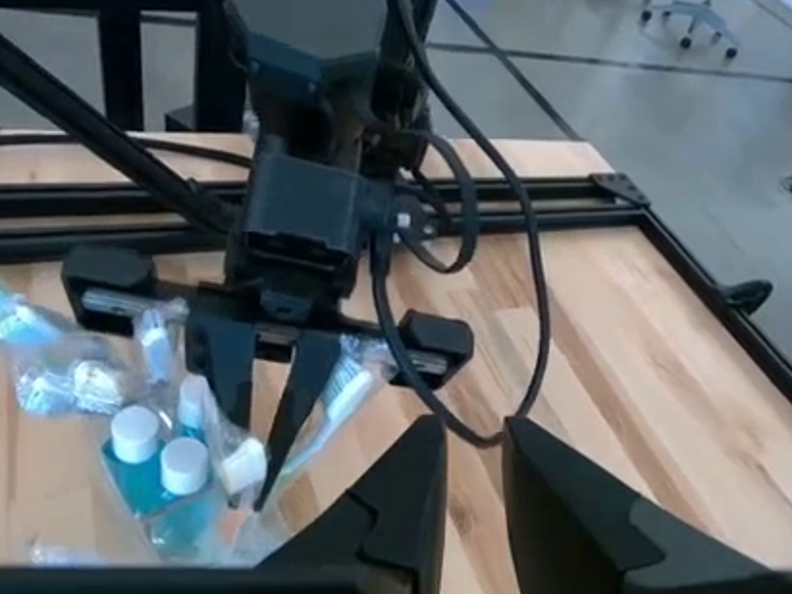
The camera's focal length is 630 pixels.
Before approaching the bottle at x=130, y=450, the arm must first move 0.154 meters left and 0.109 meters down.
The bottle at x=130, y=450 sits 0.313 meters from the camera.
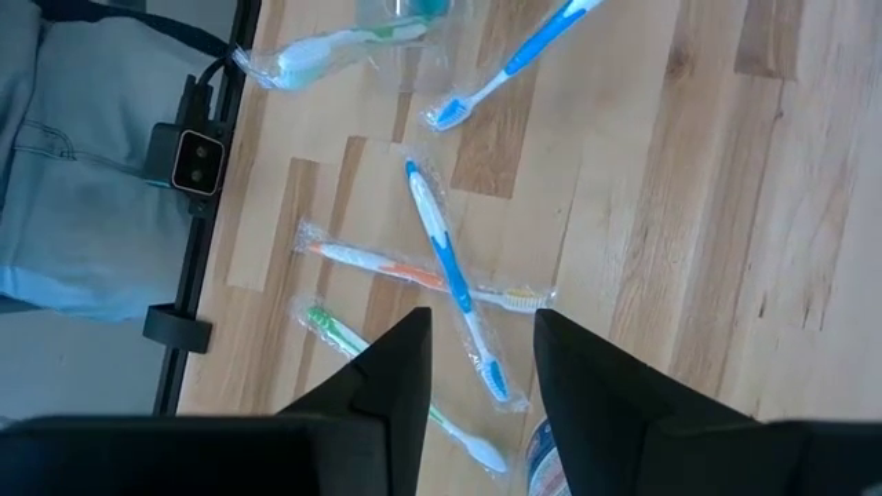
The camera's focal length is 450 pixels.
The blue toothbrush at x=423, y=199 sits 0.330 meters from the camera.
